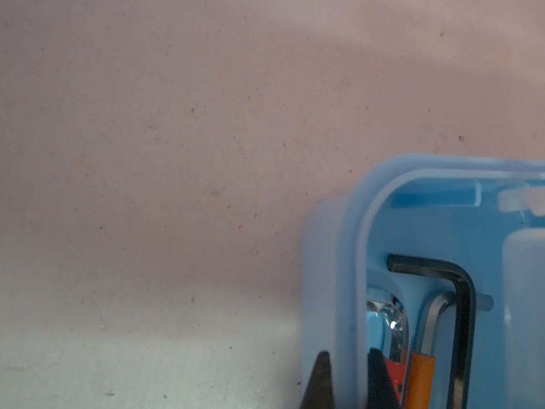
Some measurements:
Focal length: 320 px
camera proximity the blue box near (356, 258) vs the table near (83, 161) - The blue box
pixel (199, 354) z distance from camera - 13.9cm
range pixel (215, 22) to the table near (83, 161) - 7.3cm
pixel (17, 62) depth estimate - 13.2cm
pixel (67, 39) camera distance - 13.4cm
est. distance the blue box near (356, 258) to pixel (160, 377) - 10.1cm
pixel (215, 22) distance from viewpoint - 14.1cm
